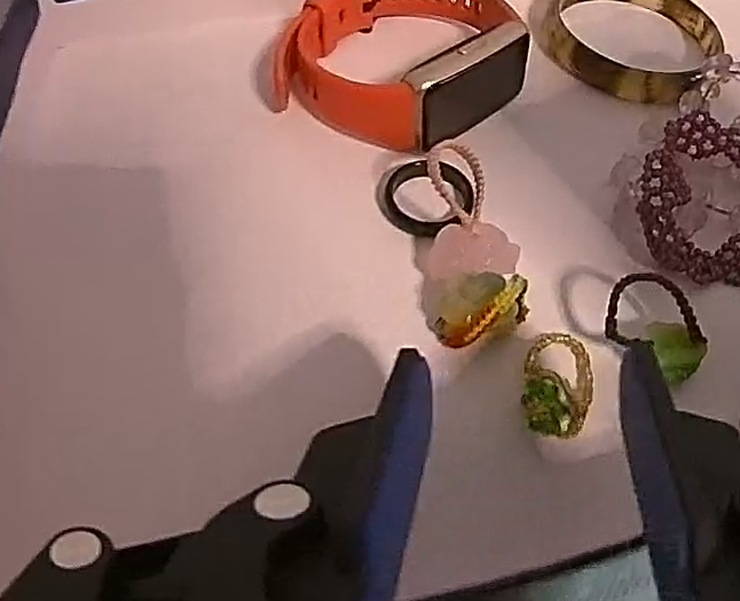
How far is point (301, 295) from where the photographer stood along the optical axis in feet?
0.523

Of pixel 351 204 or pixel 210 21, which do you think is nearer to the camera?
pixel 351 204

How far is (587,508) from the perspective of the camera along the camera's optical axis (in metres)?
0.133

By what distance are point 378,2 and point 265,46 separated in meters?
0.039

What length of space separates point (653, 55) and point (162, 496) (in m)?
0.194

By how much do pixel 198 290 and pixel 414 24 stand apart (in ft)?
0.371

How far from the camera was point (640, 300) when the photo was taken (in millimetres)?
159

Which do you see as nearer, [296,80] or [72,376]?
[72,376]

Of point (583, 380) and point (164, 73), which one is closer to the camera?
point (583, 380)

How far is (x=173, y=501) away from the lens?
0.134 m

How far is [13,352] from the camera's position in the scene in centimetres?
14.8

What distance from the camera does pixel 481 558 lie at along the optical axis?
0.129 metres

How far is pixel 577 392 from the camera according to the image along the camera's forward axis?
144 mm

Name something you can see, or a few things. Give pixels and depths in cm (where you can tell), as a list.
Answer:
- mottled brown bangle (637, 37)
- pink flower charm (470, 256): 15.4 cm
- small black ring (417, 200)
- orange smartwatch (401, 73)
- shallow white tray (138, 251): 16.5 cm
- yellow-green beaded ring (557, 384)

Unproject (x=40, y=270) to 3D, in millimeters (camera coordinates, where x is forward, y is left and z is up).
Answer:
(160, 82, 4)

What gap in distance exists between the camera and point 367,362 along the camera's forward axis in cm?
15.1

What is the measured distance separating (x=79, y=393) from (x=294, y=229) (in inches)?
2.54

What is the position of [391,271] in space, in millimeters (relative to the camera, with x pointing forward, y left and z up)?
(163, -5, 7)
